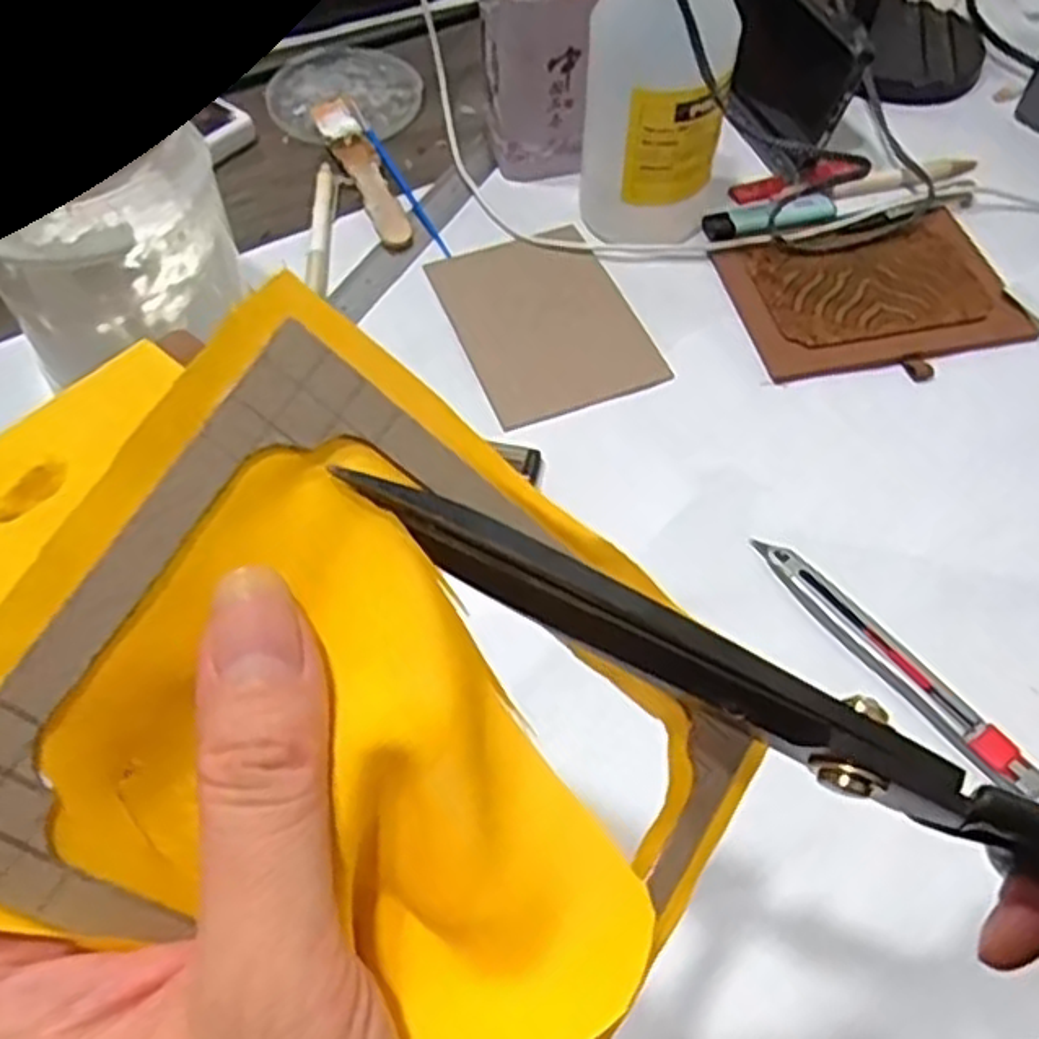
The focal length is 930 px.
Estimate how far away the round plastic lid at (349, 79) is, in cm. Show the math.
Edge pixels: (264, 100), (424, 86)
True size parallel to the image plane ≈ 11.1 cm
Apparent size = √((424 − 264)² + (100 − 86)²) = 161 px
Depth = focal length × true size / apparent size = 930 × 11.1 / 161 = 64.1 cm
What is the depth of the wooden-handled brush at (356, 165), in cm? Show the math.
Edge pixels: (327, 101), (401, 250)
True size parallel to the image plane ≈ 10.7 cm
Apparent size = √((401 − 327)² + (250 − 101)²) = 166 px
Depth = focal length × true size / apparent size = 930 × 10.7 / 166 = 59.9 cm
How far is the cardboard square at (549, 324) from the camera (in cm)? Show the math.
Edge pixels: (509, 241), (591, 406)
True size parallel to the image plane ≈ 10.5 cm
Apparent size = √((591 − 509)² + (406 − 241)²) = 184 px
Depth = focal length × true size / apparent size = 930 × 10.5 / 184 = 53.1 cm
